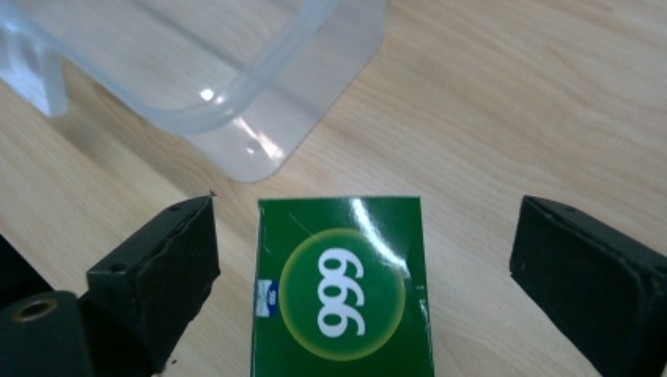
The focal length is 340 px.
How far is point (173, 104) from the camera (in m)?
0.274
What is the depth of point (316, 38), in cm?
19.6
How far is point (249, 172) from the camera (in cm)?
24.9
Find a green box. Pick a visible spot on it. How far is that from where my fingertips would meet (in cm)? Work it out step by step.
Where the fingertips would meet: pixel (360, 208), depth ≈ 11.2 cm
Green box: pixel (343, 325), depth ≈ 14.0 cm
Ahead = object depth - fingertip depth = 14.0 - 11.2 = 2.8 cm
Right of the fingertips ≈ -0.4 cm
Down from the fingertips ≈ 5.0 cm
Total distance = √(ahead² + right² + down²) = √(2.8² + (-0.4)² + 5.0²) = 5.7 cm
